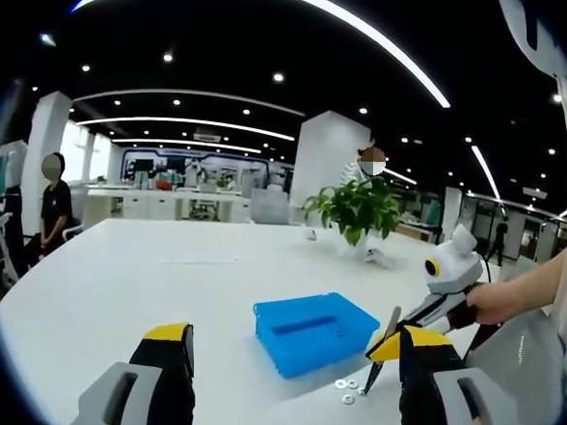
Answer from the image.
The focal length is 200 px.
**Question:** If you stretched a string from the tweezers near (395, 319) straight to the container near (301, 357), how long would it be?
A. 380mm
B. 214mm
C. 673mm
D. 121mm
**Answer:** D

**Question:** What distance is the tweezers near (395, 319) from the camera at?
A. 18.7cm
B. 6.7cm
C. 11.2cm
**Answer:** A

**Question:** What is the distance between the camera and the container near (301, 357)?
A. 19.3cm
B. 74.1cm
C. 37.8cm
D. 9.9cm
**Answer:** A

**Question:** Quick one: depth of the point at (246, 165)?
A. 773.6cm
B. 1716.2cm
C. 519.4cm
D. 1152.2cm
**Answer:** C

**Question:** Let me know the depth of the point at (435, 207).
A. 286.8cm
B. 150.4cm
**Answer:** B

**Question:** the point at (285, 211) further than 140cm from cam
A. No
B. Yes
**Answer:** B

